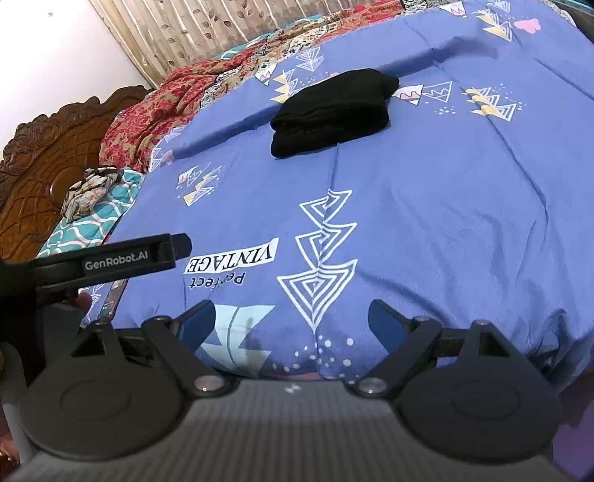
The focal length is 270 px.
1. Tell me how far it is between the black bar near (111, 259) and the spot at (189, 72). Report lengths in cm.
Approx. 136.7 centimeters.
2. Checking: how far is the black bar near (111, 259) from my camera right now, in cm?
Approx. 11.0 centimeters.
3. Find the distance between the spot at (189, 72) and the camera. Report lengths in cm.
Approx. 111.9 centimeters.
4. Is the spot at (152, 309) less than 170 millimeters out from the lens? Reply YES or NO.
NO.
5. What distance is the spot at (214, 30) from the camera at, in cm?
Approx. 114.4 centimeters.
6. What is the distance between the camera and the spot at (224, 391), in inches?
Approx. 2.1 inches.
